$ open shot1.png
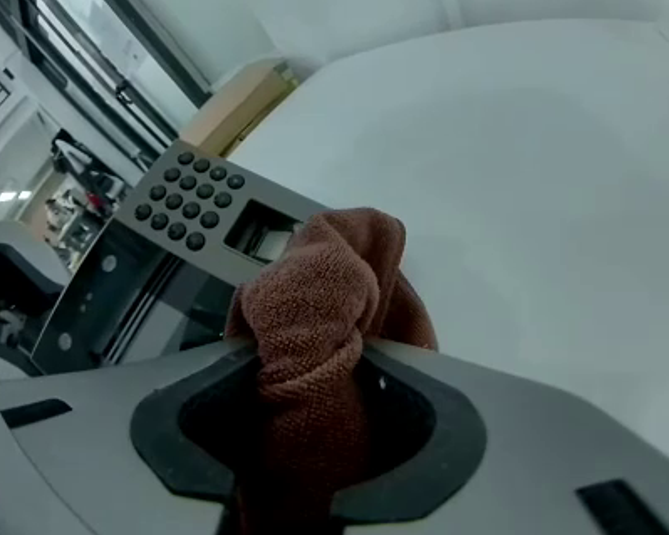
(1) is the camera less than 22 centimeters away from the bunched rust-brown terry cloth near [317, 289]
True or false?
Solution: True
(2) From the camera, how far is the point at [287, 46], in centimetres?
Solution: About 41.5 centimeters
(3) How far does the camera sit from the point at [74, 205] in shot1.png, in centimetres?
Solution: About 224.6 centimeters
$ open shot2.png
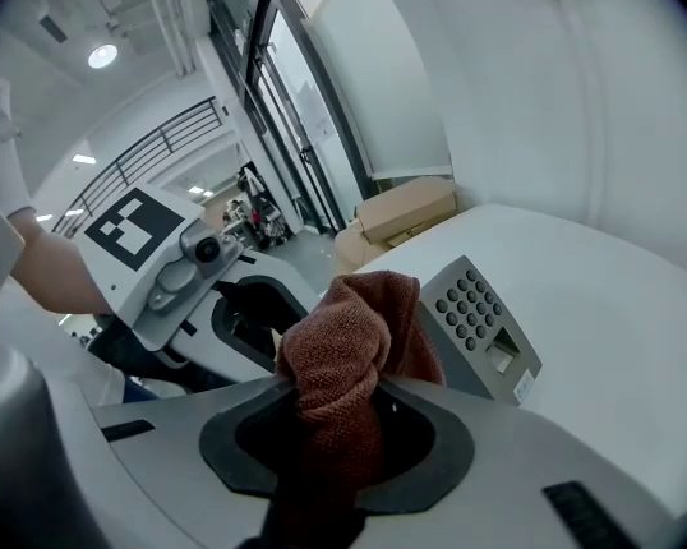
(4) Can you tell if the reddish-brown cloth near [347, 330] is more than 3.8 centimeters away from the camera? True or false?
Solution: True
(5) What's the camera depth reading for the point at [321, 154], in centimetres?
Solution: About 167.0 centimeters
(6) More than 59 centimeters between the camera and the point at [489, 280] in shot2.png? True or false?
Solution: False
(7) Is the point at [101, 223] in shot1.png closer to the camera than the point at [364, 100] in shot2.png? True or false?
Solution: False
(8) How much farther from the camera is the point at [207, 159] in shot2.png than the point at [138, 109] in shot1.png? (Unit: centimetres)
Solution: 199.4 centimeters
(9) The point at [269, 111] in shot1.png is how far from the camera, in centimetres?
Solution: About 43.0 centimeters
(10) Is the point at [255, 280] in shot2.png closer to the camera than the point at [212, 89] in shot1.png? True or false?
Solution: True
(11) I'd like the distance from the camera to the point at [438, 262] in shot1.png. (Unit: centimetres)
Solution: About 15.3 centimeters
